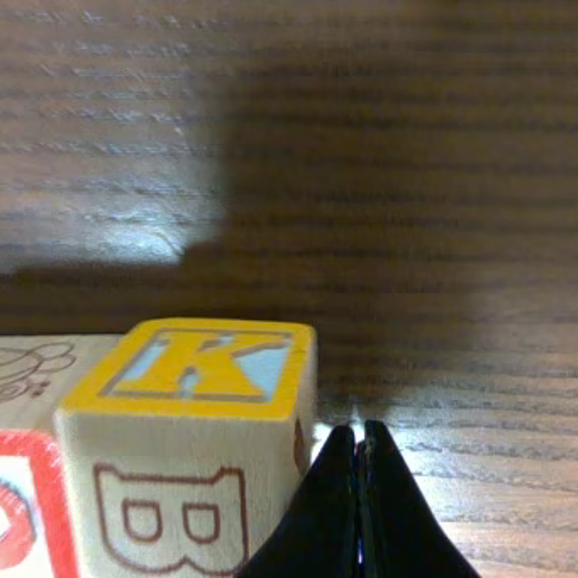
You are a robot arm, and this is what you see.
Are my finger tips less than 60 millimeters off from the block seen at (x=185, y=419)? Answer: yep
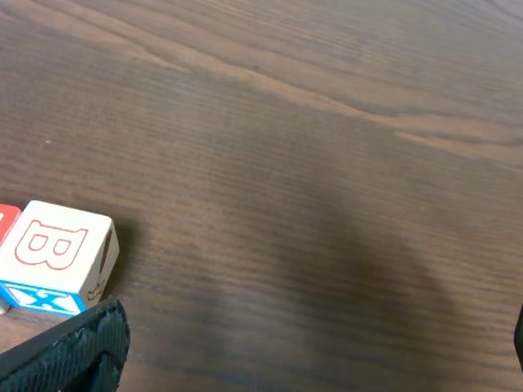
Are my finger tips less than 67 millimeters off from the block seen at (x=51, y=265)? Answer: nope
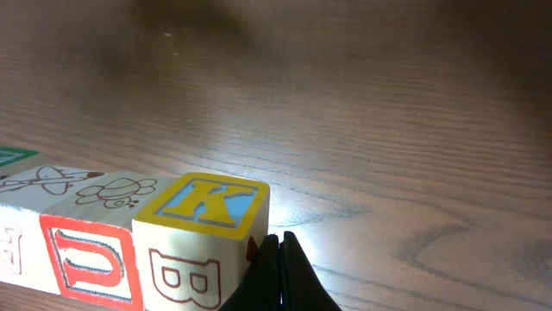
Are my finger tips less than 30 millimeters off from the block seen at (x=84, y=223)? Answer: nope
